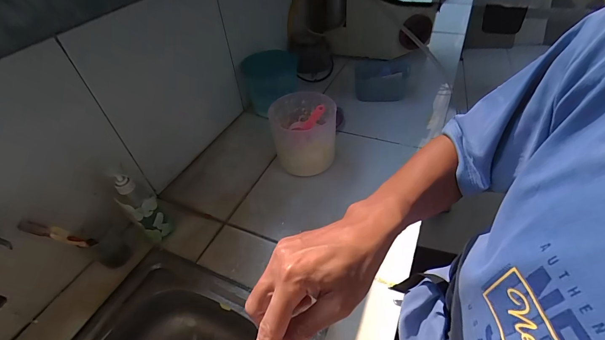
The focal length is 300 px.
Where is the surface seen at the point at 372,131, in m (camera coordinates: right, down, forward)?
(0.237, -0.130, 1.025)

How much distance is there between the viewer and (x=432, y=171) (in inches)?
13.40

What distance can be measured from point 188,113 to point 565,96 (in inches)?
39.07

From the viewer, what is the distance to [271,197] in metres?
0.726

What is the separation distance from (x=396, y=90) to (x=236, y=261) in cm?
70.5

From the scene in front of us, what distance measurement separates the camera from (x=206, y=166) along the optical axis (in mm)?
820

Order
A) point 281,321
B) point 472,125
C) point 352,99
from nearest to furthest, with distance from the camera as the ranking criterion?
point 281,321 < point 472,125 < point 352,99

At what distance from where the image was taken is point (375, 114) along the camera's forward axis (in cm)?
98.0

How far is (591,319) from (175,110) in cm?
106.9

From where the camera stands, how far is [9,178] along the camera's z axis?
59.7 cm

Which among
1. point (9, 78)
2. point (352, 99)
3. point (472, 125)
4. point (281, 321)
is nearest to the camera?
point (281, 321)

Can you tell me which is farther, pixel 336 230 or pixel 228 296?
pixel 228 296

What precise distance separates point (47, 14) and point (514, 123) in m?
0.688

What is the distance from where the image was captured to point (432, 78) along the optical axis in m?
1.064

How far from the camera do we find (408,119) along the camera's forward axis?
1027 millimetres

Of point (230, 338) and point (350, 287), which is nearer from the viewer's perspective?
point (350, 287)

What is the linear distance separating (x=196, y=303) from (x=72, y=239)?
0.835 ft

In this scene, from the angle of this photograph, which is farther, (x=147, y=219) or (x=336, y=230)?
(x=147, y=219)

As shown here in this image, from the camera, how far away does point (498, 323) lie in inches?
10.16

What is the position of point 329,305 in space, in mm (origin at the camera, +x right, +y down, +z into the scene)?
(21, 104, 230)

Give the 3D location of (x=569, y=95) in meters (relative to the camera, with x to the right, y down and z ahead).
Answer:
(0.200, -0.056, 0.225)

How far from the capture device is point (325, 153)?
746mm

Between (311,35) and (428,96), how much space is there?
455 mm
